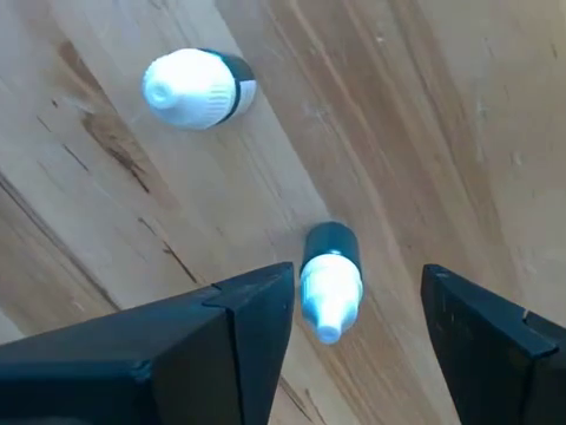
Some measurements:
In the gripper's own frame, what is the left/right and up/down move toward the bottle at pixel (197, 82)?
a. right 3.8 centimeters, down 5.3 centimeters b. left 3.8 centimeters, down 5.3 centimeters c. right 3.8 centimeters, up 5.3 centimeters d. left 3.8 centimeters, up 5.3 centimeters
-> d
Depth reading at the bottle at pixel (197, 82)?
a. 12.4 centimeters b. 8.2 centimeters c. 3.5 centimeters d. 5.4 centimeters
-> b
